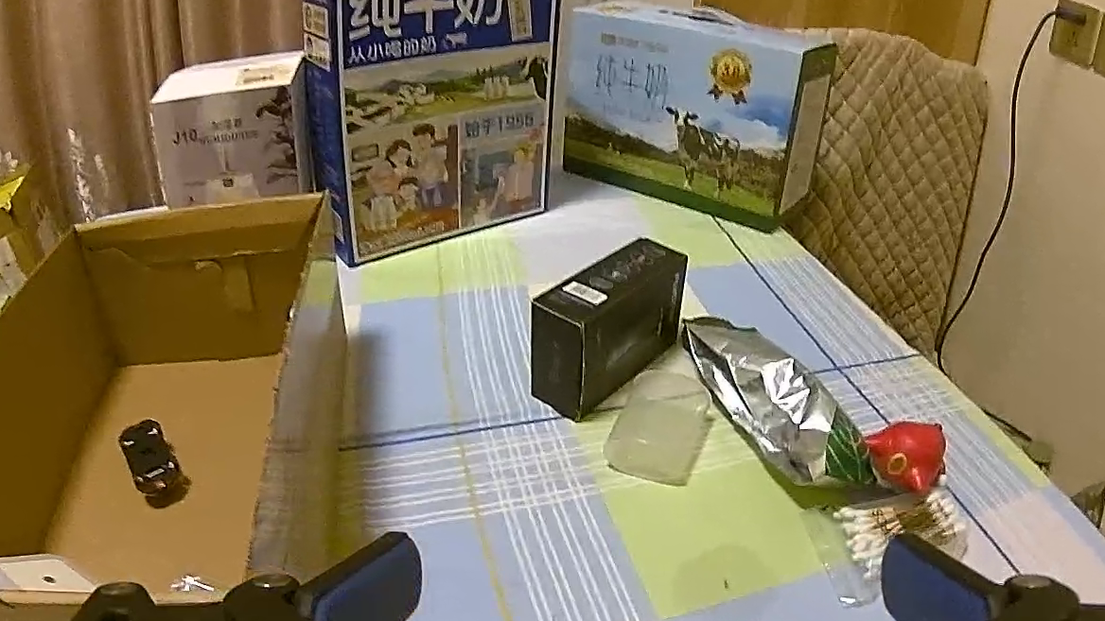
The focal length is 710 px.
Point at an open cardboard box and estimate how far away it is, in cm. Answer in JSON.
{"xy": [114, 375], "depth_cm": 44.3}
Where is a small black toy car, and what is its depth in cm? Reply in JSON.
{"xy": [152, 460], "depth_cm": 36.1}
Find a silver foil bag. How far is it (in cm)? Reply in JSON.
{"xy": [767, 394], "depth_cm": 46.9}
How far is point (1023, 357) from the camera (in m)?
1.02
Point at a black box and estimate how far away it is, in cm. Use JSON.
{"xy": [611, 328], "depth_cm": 46.4}
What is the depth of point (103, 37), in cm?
109.3
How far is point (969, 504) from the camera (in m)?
0.44
